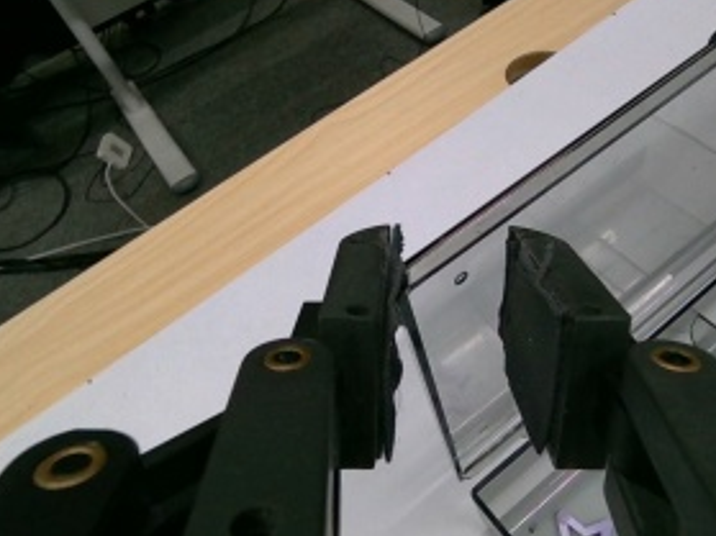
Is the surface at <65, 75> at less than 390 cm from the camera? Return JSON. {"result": true}
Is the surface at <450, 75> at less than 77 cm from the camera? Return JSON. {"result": true}
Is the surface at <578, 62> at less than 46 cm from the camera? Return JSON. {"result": true}
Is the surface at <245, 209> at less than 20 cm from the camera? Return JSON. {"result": false}
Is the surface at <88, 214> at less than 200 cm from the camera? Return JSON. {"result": true}
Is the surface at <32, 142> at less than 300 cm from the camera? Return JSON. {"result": true}
